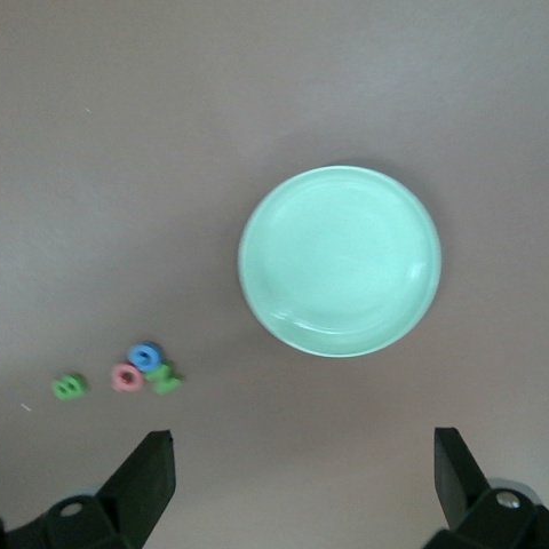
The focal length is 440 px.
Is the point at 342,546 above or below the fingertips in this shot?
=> Below
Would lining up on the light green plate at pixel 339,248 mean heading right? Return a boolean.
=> True
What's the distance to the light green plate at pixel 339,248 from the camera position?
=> 460 mm
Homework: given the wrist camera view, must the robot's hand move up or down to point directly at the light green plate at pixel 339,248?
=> Up
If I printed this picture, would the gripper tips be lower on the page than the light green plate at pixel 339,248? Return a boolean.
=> True
